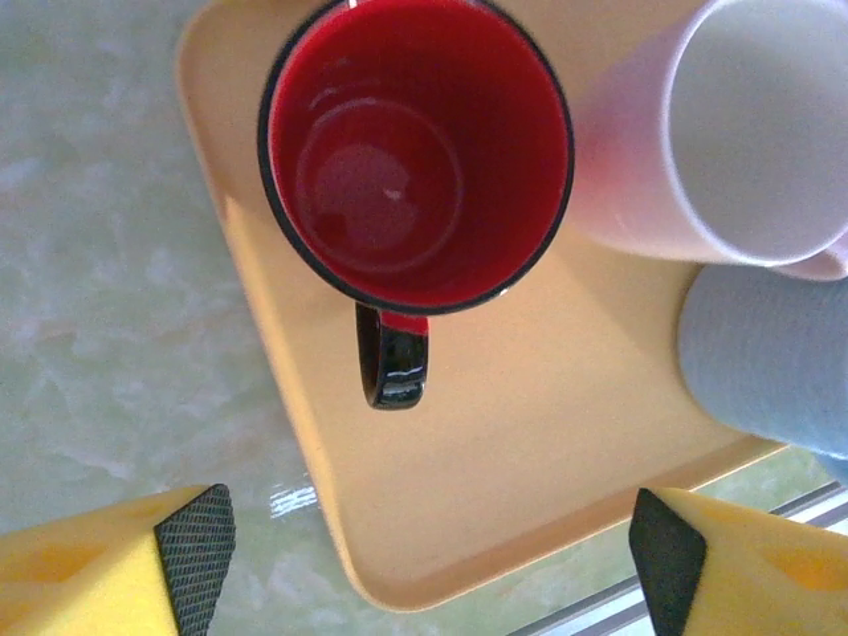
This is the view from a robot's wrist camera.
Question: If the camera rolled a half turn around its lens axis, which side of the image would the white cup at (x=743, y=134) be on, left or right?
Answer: Left.

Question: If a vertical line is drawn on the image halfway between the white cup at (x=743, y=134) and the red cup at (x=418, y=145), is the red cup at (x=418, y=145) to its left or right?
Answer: Left.

